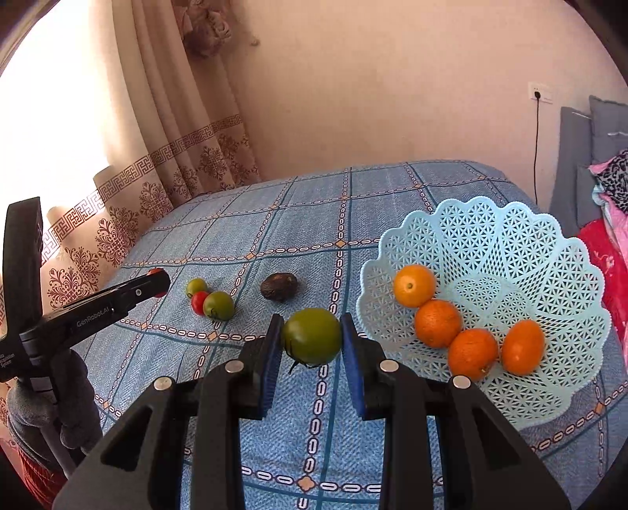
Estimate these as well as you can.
Can you tell if the spot at pixel [242, 452] is closer to the camera than the spot at pixel [350, 58]?
a. No b. Yes

b.

How distant is the spot at pixel [324, 219] from the spot at pixel [242, 452]?
a. 179 mm b. 104 mm c. 60 mm d. 310 mm

d.

does the spot at pixel [347, 402] sit closer to the lens than the spot at pixel [324, 219] does
a. Yes b. No

a.

How far away from the viewer does the spot at pixel [431, 215] sit?
a. 220 mm b. 69 mm c. 123 mm d. 393 mm

a.

So how far away from us is the spot at pixel [262, 299] in this picture?
a. 267 mm b. 858 mm c. 478 mm

a.

Please tell me the depth of the spot at pixel [477, 330] as seen from the camera.
a. 134 mm b. 270 mm

a.

